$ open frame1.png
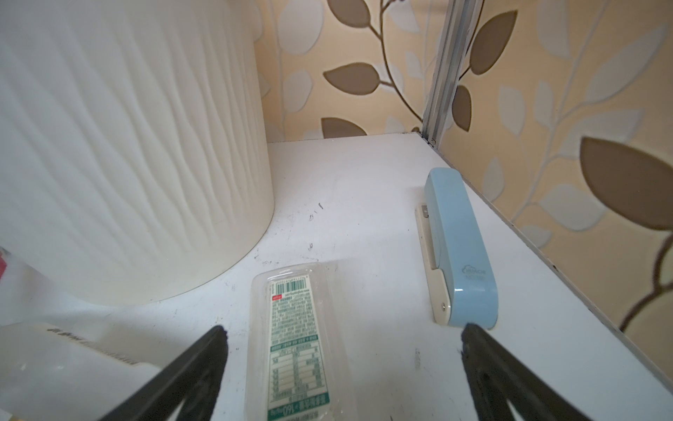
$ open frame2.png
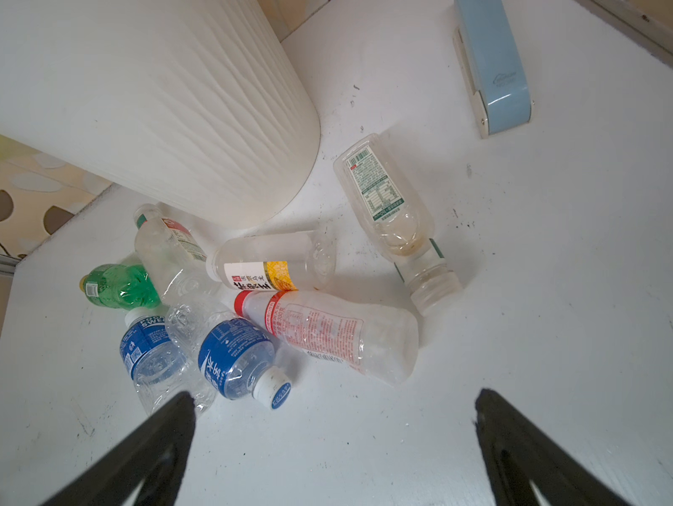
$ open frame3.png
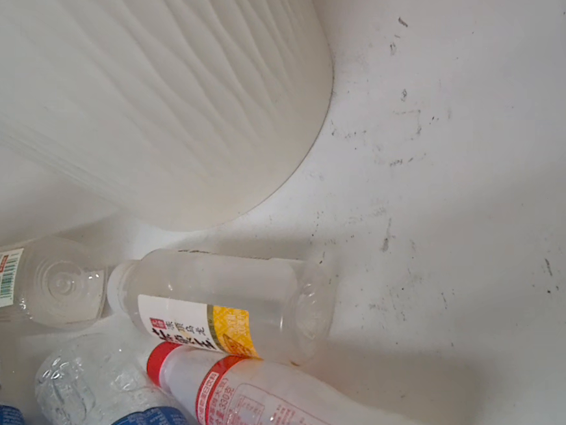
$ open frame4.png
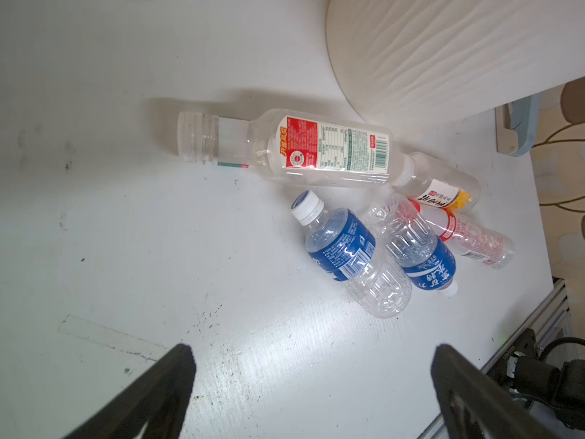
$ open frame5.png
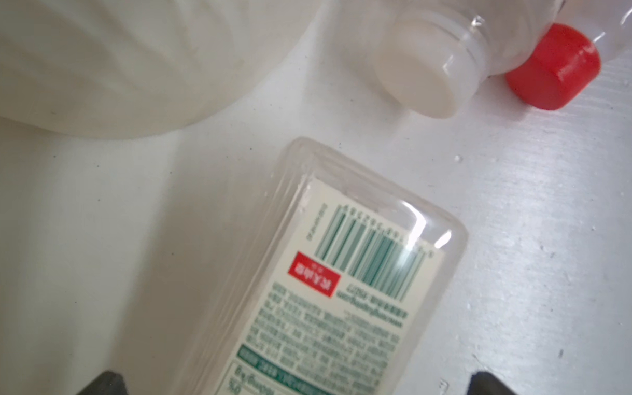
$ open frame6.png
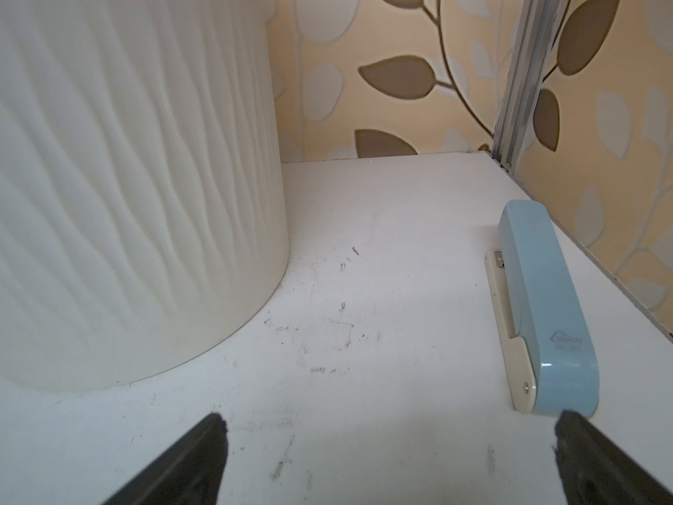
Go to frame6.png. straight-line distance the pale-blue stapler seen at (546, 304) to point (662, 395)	103 mm.
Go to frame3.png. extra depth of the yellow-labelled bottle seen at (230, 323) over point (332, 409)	46 mm.
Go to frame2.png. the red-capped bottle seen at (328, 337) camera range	233 mm.
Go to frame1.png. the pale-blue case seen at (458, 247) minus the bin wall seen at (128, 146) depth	59 mm.
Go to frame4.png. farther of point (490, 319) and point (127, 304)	Point (490, 319).
